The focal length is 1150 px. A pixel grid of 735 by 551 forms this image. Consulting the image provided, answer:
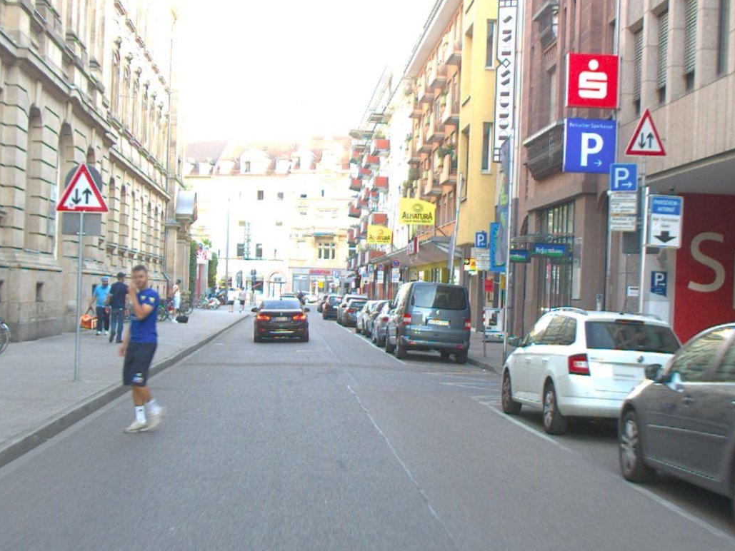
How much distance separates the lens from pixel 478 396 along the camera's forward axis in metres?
18.4

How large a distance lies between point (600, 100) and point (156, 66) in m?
38.2

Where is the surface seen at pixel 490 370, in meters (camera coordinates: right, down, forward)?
(2.81, 2.09, 26.57)

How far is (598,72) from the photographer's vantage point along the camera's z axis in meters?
27.6

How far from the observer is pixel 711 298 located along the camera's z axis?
2746 cm

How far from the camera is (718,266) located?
27.5 m

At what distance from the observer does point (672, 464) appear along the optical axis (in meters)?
9.53

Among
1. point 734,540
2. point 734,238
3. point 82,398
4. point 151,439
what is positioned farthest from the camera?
point 734,238

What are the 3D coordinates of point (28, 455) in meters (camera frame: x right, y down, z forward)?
(-3.14, 1.59, 10.57)

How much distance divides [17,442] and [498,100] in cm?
3168

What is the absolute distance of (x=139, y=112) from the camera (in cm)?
5678

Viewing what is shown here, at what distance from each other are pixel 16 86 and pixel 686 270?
16.4 m

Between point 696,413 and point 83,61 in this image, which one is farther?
point 83,61

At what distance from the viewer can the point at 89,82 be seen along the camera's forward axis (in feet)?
124

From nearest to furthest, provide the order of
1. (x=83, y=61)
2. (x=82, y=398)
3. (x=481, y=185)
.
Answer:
(x=82, y=398)
(x=83, y=61)
(x=481, y=185)

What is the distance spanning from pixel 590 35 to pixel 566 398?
18223mm

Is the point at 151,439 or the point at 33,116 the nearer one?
the point at 151,439

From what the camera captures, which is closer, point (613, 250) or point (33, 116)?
point (613, 250)

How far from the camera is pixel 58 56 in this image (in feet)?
106

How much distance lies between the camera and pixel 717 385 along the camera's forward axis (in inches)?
340

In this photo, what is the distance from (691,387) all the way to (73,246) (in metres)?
28.3

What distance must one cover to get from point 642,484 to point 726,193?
744 inches

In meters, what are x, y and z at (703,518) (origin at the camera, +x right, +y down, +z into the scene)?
(2.44, 1.69, 8.42)
